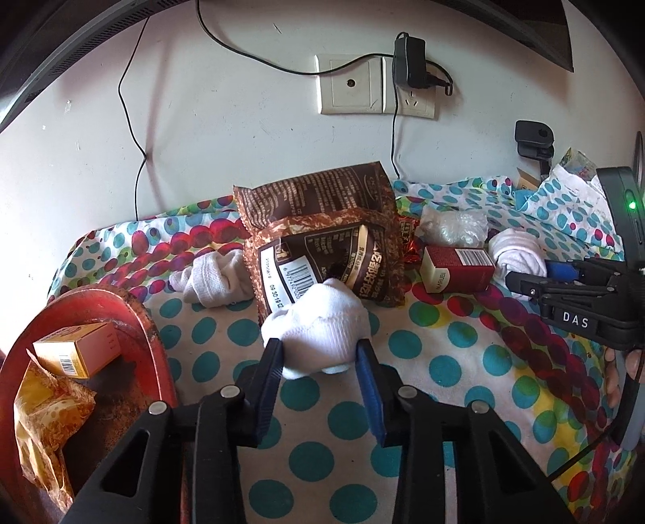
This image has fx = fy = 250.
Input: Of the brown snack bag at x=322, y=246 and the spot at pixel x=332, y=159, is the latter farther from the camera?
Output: yes
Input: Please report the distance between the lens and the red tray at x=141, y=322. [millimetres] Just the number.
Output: 135
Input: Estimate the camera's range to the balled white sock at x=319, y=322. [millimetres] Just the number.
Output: 113
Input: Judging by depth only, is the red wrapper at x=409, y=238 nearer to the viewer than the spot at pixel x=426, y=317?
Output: no
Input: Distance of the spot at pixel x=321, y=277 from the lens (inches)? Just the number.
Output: 6.2
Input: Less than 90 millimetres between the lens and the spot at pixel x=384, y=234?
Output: no
